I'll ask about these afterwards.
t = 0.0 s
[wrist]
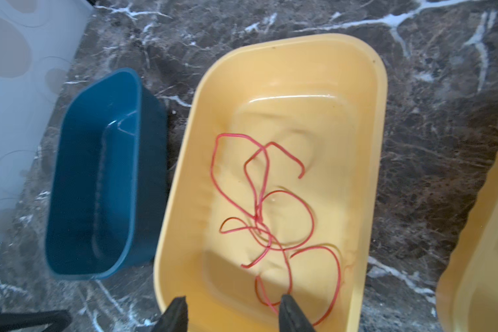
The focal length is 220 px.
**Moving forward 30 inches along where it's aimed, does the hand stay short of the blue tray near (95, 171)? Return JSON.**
{"estimate": false}

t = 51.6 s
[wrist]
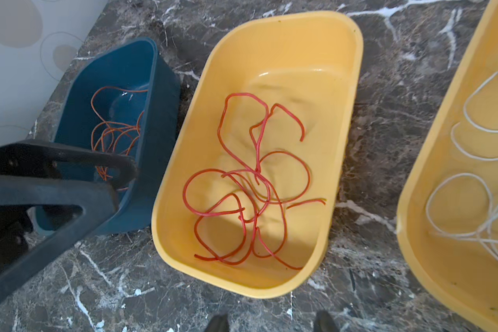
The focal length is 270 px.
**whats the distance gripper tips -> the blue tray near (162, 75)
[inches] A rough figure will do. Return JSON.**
{"estimate_in": 13}

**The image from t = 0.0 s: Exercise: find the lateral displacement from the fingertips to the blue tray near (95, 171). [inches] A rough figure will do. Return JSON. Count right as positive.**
{"right_in": -9}

